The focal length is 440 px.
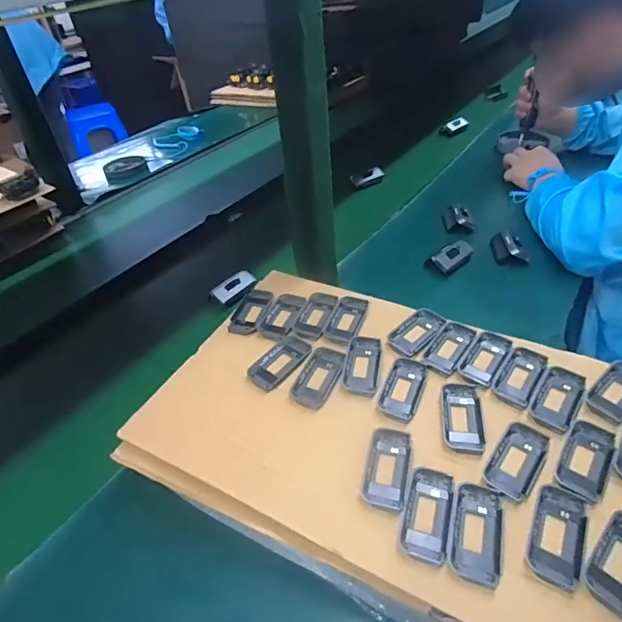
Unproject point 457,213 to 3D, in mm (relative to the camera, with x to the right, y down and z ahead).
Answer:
(265, -177, 800)

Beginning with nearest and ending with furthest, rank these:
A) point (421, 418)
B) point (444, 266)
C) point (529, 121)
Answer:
point (421, 418) → point (444, 266) → point (529, 121)

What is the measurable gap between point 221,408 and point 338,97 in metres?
1.298

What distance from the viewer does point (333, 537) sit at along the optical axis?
14.04 inches

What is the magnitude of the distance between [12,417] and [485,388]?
2.144 ft

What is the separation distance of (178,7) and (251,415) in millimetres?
1987

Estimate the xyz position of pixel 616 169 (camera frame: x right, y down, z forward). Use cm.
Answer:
(42.4, -19.5, 61.4)

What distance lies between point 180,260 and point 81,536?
0.566 meters

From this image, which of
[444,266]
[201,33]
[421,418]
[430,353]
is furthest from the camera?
[201,33]

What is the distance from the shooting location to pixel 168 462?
1.343ft

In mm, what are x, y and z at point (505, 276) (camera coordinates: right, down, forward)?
(304, -53, 691)

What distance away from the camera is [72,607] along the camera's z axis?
39.7 centimetres

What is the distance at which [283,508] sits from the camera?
37.5 centimetres

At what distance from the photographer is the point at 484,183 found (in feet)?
2.952

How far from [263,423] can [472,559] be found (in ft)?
0.697

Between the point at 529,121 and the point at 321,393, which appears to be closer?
the point at 321,393

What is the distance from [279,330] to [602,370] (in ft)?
1.146

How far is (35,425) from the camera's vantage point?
681 mm

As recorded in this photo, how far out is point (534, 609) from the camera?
315 mm

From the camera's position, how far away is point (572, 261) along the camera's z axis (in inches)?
26.02

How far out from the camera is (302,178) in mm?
539

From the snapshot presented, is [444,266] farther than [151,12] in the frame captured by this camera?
No

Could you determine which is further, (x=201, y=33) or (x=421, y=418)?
(x=201, y=33)
